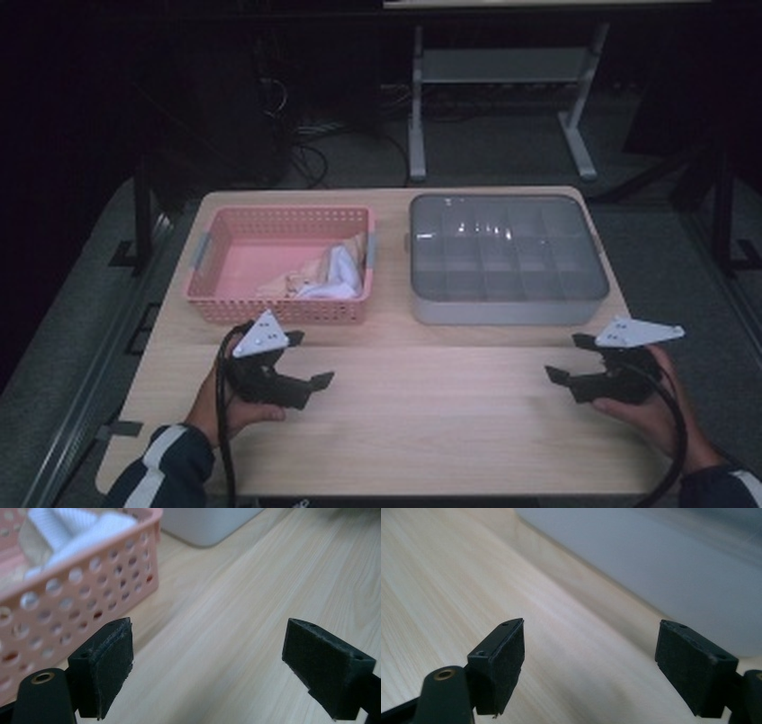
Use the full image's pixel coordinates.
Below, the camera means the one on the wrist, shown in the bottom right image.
How far from the camera would you say the point at (427, 587) is?
Answer: 186 mm.
camera distance: the point at (500, 676) less than the point at (648, 667)?
Answer: Yep.
From the camera, how far is the point at (460, 652)?
Answer: 148 mm.
Estimate the true distance between the point at (427, 587) and the point at (500, 676).
Answer: 168 mm.
